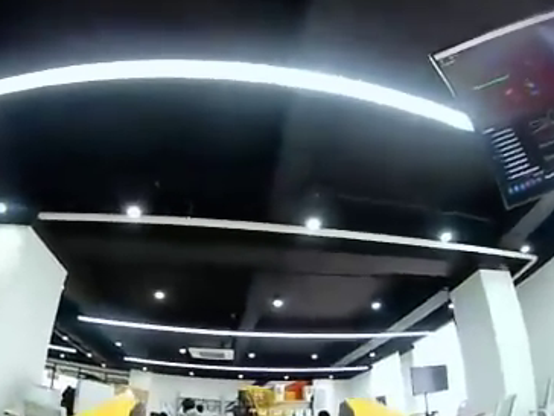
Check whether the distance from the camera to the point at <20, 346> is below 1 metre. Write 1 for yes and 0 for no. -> 0
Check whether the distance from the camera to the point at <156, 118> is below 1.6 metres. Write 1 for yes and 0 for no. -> 0
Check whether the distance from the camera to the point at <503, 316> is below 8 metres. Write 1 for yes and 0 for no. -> 1
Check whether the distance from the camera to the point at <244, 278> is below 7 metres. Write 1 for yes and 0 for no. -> 1
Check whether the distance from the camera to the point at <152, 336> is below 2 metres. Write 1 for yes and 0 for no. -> 0
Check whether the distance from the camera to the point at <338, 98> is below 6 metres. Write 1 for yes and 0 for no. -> 1
